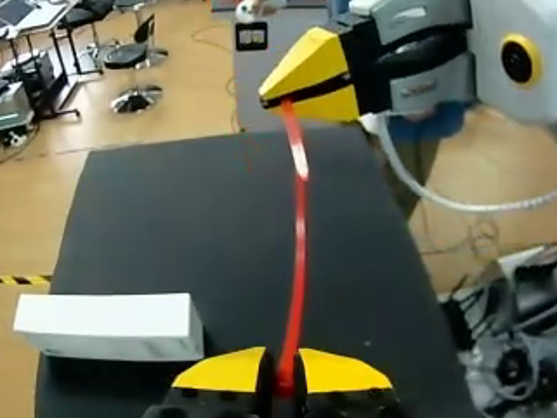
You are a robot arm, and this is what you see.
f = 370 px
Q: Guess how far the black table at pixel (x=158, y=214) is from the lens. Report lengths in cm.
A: About 70.8 cm.
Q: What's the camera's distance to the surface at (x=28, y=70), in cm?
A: The depth is 200.6 cm.
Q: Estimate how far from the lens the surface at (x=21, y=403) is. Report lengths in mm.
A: The depth is 1067 mm.
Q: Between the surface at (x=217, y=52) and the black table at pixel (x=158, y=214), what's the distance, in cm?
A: About 260.1 cm, straight-line.
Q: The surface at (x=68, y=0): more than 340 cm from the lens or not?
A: no
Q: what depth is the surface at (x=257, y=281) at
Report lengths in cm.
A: I'd estimate 61.5 cm.
